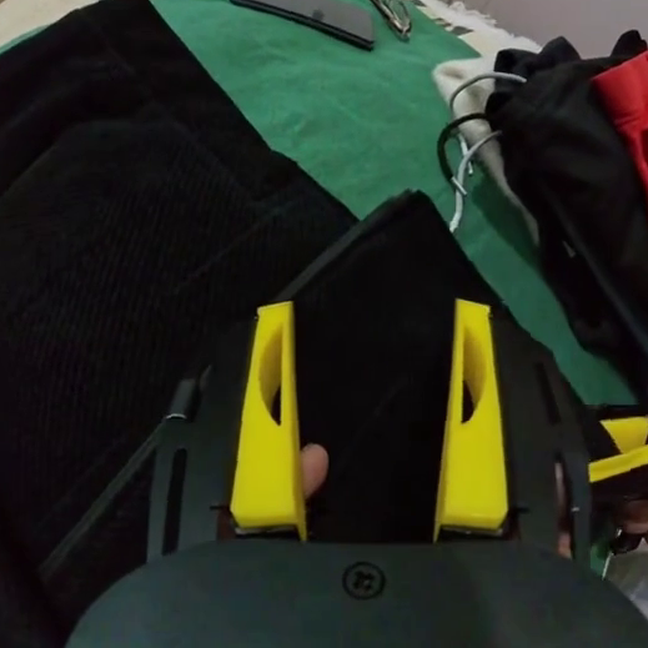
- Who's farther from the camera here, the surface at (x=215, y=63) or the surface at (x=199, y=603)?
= surface at (x=215, y=63)
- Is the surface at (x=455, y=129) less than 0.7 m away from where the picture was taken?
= Yes.
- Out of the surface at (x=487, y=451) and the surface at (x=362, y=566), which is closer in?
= surface at (x=362, y=566)
